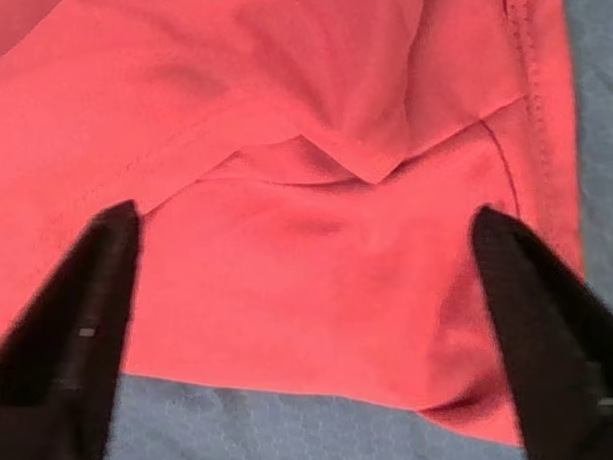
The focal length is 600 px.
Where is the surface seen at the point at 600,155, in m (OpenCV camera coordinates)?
(0.076, -0.019, 0.162)

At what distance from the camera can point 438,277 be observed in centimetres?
16.9

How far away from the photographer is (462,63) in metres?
0.15

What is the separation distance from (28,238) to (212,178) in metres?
0.05

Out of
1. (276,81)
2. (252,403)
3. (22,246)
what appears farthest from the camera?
(252,403)

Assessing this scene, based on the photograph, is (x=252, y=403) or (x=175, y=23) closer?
(x=175, y=23)

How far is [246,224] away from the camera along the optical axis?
0.564ft

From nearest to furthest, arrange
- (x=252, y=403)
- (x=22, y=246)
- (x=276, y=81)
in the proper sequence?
(x=276, y=81) < (x=22, y=246) < (x=252, y=403)

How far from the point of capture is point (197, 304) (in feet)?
0.61

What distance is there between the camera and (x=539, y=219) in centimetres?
16.2

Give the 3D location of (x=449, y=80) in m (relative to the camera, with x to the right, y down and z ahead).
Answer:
(0.034, -0.036, 0.150)

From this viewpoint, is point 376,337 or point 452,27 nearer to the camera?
point 452,27

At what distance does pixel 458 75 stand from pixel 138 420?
0.18m

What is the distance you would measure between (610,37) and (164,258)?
5.25 inches

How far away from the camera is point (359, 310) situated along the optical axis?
176mm

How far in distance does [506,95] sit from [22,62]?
0.12 m

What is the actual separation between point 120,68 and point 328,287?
83 millimetres

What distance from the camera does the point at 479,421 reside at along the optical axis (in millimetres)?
180

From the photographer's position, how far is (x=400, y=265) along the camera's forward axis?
169mm

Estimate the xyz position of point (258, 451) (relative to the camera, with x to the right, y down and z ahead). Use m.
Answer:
(-0.020, 0.089, 0.242)

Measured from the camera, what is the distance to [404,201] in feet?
0.53

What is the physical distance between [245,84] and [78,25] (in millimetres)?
41

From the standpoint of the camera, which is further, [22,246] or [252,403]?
[252,403]
